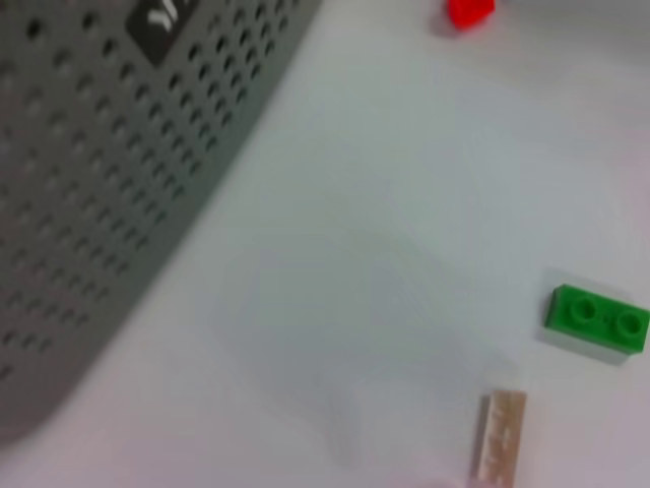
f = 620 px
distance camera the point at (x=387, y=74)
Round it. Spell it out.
Twenty-six centimetres
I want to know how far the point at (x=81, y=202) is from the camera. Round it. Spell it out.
Sixteen centimetres
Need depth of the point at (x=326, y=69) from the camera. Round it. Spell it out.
Twenty-six centimetres
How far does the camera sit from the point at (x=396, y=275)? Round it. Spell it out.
Twenty-three centimetres
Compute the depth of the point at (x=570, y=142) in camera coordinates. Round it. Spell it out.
Twenty-four centimetres
